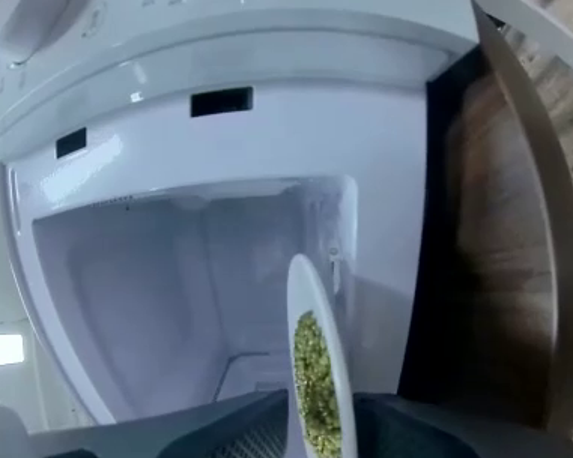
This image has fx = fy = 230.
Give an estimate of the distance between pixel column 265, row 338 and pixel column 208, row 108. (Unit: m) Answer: 0.379 metres.
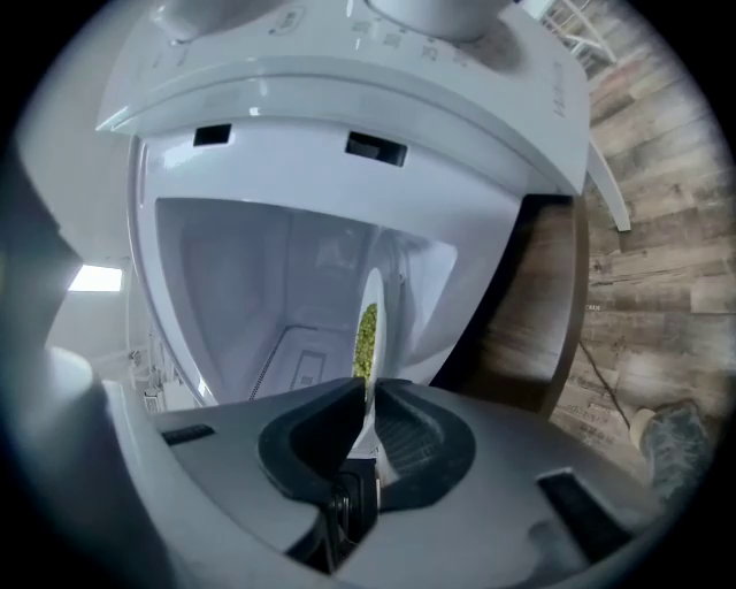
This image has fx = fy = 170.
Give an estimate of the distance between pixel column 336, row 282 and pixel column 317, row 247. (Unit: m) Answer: 0.083 metres.
